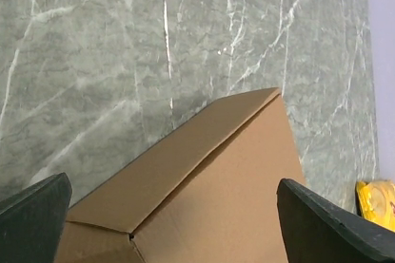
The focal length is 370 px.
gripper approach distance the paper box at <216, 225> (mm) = 20
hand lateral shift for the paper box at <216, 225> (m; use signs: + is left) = -0.023
